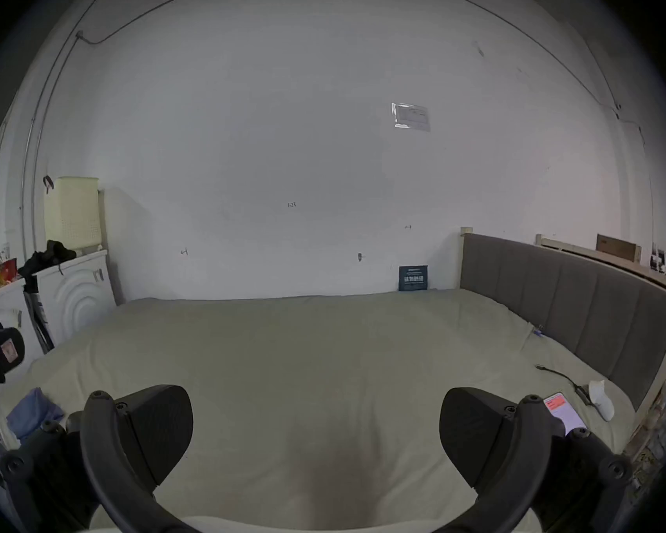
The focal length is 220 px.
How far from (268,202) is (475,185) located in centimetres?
121.2

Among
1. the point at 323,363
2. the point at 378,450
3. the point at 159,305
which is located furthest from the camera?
the point at 159,305

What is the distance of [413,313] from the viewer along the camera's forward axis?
2.796 ft

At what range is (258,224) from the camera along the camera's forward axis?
1.094m

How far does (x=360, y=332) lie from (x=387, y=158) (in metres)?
0.890

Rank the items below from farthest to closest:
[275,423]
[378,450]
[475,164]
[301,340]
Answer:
[475,164] → [301,340] → [275,423] → [378,450]

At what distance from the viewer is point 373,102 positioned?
1.002 m

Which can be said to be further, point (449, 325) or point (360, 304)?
point (360, 304)

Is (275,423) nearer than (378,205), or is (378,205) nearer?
(275,423)

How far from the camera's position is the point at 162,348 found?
57.7 cm

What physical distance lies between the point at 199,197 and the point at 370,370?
1.163 metres

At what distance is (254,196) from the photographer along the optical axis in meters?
1.064

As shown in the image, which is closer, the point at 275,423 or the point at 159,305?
the point at 275,423

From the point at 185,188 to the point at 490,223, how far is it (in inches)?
72.08

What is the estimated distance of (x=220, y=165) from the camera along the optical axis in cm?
101.1

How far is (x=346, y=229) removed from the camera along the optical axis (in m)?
1.137

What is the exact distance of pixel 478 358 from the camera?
513mm

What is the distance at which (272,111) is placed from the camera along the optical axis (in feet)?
3.194

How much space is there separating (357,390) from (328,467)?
0.205 m

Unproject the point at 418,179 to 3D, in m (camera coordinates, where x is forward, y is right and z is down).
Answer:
(1.109, 0.472, -0.478)

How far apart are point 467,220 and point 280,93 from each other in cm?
128.1

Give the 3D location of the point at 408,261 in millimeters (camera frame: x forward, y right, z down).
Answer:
(1195, 417, -30)

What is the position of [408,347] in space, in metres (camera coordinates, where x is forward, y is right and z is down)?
(0.614, 0.227, 0.240)
